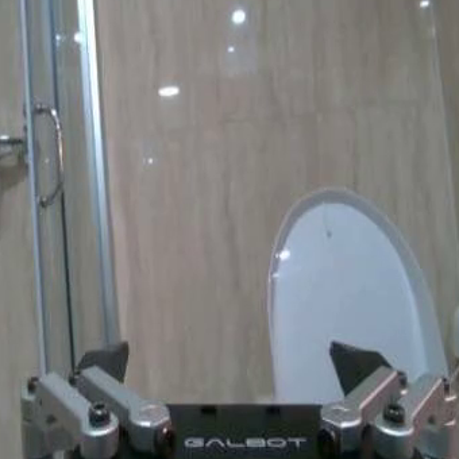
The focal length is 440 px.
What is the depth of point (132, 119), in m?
1.320
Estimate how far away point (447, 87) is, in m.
1.352
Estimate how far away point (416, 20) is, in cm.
139.4
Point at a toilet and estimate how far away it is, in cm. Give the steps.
Position in the image: (348, 285)
Edge pixels: (267, 309), (421, 274)
Span in pixels = sqrt((421 - 267)**2 + (309 - 274)**2) = 158 px
Physical span ~ 37.4 cm
Depth = focal length * physical span / span in pixels = 440 * 37.4 / 158 = 104.2 cm
